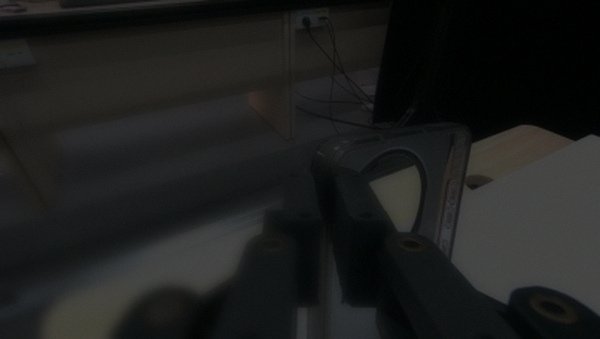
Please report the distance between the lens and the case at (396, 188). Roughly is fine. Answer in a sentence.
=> The z-distance from the camera to the case at (396, 188) is 0.5 metres.
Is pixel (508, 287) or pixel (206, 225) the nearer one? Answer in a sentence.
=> Comparing pixel (508, 287) with pixel (206, 225), the nearer to the camera is pixel (508, 287).
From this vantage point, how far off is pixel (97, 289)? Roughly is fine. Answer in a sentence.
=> Measured from the camera, pixel (97, 289) is 0.3 metres away.
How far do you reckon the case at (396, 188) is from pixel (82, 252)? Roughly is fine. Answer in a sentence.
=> Taking depth into account, the case at (396, 188) and pixel (82, 252) are 1.3 metres apart.
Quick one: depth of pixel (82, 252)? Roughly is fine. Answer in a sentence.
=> Pixel (82, 252) sits 1.2 metres from the camera.
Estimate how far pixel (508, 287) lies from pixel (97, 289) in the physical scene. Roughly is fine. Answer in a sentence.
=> distance from pixel (97, 289) to pixel (508, 287) is roughly 0.4 metres
